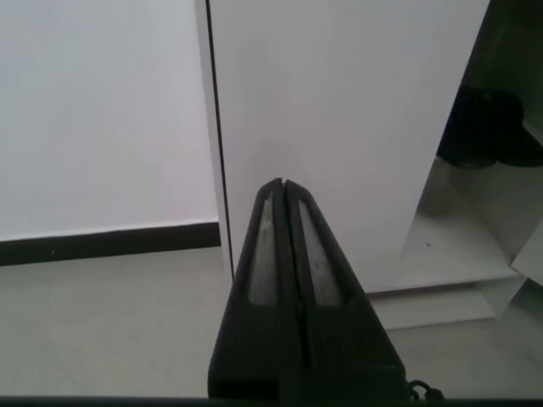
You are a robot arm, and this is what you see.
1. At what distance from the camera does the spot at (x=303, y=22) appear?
Maybe 32.5 cm.
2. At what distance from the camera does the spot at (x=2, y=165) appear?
Maybe 67.9 cm.
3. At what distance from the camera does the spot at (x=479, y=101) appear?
Maybe 60.2 cm.
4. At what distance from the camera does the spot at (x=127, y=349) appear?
Maybe 68.6 cm.
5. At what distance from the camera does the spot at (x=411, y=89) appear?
Maybe 38.6 cm.
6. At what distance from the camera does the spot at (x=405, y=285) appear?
Maybe 63.2 cm.
